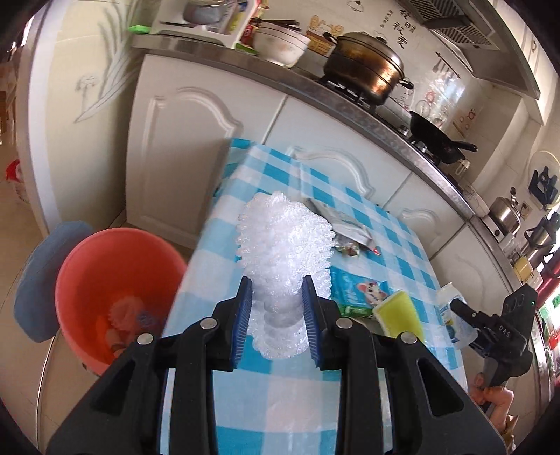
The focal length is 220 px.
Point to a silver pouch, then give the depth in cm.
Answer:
[340,221], 30.2 cm

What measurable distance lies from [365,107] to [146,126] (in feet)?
2.366

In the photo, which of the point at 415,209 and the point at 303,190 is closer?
the point at 303,190

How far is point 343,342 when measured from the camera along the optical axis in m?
0.069

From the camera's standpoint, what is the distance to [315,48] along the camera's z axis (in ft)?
2.254

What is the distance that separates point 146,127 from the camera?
0.469 m

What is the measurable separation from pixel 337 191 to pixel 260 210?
45.0 cm

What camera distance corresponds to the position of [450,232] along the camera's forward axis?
65.6 centimetres

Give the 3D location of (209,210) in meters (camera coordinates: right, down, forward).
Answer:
(-0.212, -0.057, 0.652)

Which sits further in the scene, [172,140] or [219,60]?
[172,140]

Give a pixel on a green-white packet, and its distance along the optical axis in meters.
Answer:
(361,291), 0.269 meters

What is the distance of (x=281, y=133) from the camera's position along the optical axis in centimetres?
49.0

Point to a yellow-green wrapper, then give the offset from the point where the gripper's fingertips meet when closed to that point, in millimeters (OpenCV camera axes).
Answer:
(399,312), offset (166, 78, 110)

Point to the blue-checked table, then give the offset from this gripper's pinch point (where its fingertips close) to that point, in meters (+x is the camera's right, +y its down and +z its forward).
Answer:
[280, 403], offset (0.003, 0.116, 0.010)

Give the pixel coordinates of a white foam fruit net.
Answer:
(284,242)

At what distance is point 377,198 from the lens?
593mm

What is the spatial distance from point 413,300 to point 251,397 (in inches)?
14.05

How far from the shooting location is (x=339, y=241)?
0.322m

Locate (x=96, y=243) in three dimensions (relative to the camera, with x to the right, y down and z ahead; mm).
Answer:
(-271, 22, 238)

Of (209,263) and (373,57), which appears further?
(373,57)

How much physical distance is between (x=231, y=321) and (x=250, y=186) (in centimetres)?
29.5

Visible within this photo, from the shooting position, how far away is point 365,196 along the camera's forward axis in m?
0.592

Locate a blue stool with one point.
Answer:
(42, 280)
